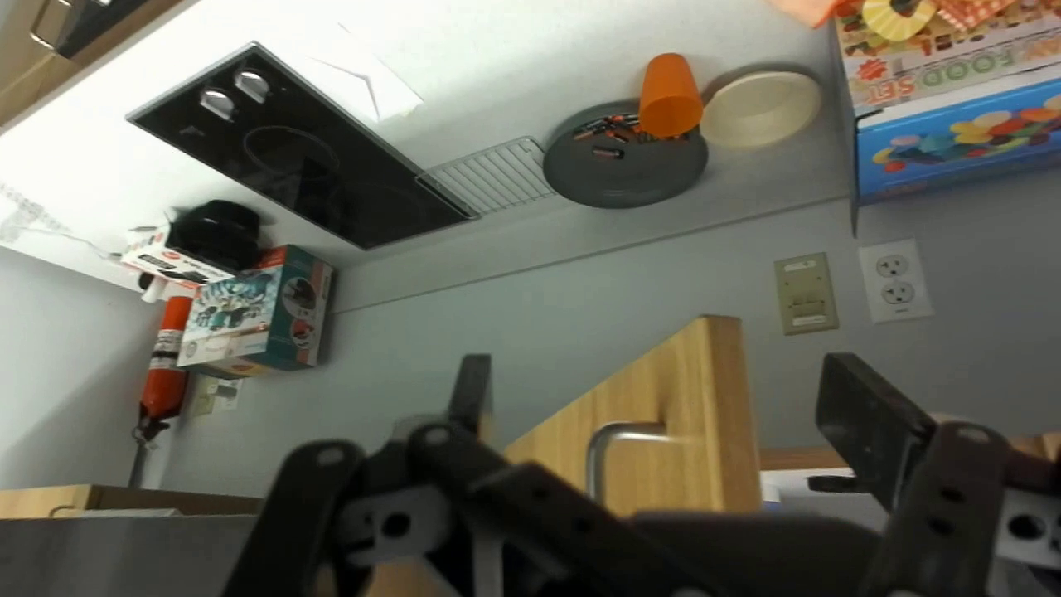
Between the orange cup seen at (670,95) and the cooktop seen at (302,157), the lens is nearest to the orange cup.
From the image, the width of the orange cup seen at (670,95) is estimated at 0.074 m.
